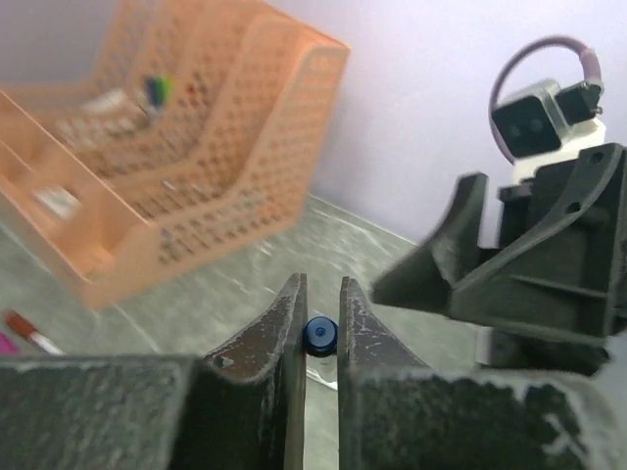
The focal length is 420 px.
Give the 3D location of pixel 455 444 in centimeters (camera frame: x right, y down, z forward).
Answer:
(1.0, 1.5, 3.0)

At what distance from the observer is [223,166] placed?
0.60m

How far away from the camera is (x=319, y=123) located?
0.56 meters

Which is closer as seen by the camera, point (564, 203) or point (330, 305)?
point (330, 305)

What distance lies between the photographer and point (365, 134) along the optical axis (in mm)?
730

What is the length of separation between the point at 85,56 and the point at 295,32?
1.179ft

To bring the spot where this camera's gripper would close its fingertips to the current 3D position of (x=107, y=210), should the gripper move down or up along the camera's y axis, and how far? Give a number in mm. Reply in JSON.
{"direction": "up", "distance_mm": 46}

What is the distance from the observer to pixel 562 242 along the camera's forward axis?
0.20 m

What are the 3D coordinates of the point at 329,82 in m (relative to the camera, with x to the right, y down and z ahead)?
(0.021, -0.188, 0.524)

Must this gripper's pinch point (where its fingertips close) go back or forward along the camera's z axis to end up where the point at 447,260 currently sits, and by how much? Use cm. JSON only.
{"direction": "forward", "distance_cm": 10.5}

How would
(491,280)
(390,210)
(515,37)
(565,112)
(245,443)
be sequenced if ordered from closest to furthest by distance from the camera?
(245,443)
(491,280)
(565,112)
(515,37)
(390,210)

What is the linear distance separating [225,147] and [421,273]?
15.72 inches

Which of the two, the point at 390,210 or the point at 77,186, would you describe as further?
the point at 390,210

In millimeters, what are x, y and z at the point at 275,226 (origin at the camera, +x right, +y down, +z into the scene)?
(-54, -12, 632)

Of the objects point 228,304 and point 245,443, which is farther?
point 228,304

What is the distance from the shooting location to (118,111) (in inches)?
23.98

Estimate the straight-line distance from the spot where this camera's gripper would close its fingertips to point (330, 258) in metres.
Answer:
0.48

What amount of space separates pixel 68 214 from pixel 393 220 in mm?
519

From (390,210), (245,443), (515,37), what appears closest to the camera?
(245,443)

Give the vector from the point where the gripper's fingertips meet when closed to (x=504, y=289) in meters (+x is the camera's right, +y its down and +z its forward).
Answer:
(0.083, 0.007, 0.040)

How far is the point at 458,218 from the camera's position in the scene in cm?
26.7

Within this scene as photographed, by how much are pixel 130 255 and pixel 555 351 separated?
0.44 meters

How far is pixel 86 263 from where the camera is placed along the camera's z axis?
1.591 feet

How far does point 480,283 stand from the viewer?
18.7cm

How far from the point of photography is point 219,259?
55.7cm

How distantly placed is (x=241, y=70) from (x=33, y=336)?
1.167ft

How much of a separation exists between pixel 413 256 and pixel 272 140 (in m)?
0.30
